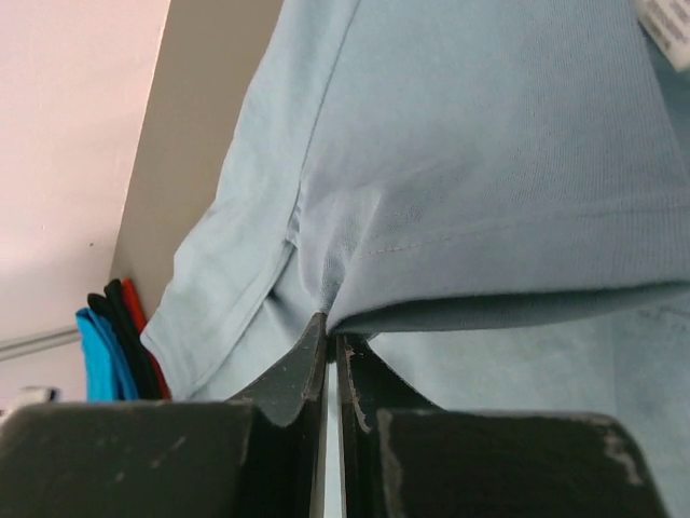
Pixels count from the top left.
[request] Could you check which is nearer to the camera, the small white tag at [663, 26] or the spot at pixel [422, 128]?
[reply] the small white tag at [663, 26]
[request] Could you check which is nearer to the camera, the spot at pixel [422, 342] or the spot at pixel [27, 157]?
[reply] the spot at pixel [422, 342]
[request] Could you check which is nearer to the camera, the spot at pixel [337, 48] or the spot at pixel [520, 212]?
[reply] the spot at pixel [520, 212]
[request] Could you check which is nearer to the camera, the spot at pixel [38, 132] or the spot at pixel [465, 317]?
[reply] the spot at pixel [465, 317]
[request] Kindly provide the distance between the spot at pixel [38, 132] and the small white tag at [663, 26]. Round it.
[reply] approximately 52 cm
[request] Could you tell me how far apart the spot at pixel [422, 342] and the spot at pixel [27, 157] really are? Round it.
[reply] approximately 48 cm
